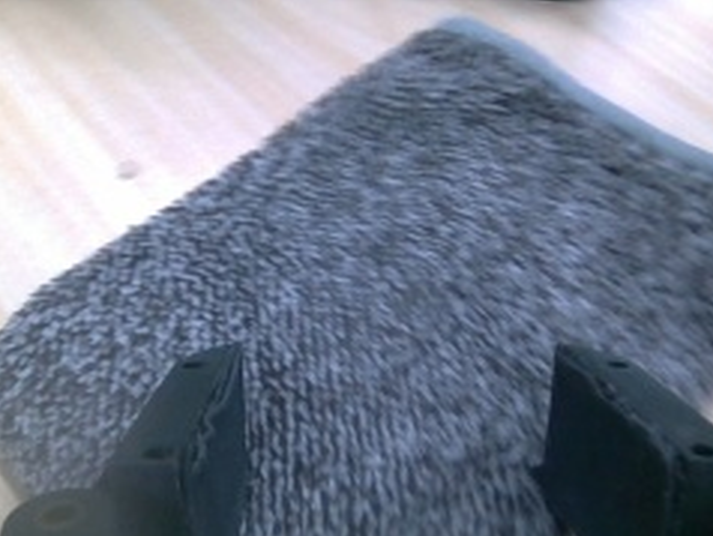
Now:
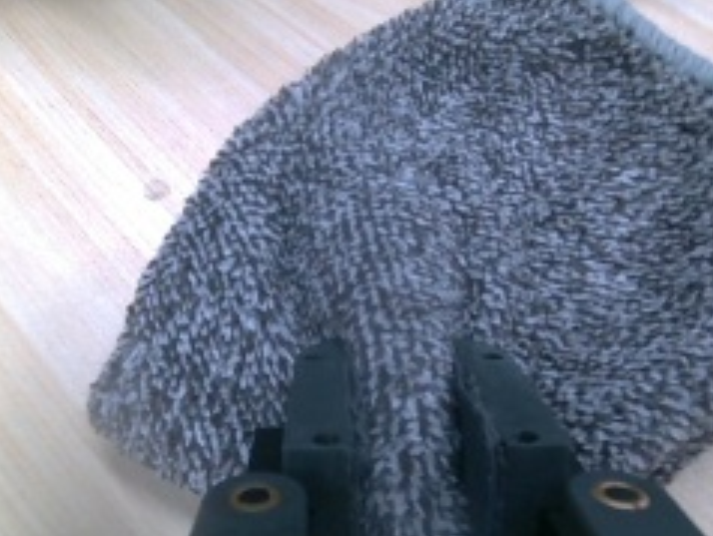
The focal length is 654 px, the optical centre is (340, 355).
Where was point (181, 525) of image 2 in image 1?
hidden
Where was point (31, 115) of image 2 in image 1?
[13, 96]
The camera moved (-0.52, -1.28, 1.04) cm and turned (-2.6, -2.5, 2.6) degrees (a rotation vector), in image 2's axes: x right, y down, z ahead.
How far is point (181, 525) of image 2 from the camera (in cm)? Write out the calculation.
Same point in image 1: hidden, so can't triangulate
Depth ≈ 11.7 cm
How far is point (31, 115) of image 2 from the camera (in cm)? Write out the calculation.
Same point in image 1: (13, 96)
Lens distortion: small
Without the rotation = (13, 96) rotated by (2.6, 2.5, -2.6) degrees = (30, 81)
Shift in y = 81 - 115 = -34 px
Pixels from centre = 81 - 355 = -274 px
Depth = (focal length × move down - pixels from centre × move ahead) / shift = (654 × (-1.28) - (-274) × 1.04) / (-34) = (-837.12 - (-284.96)) / (-34) = -552.16 / (-34) = 16.2 cm
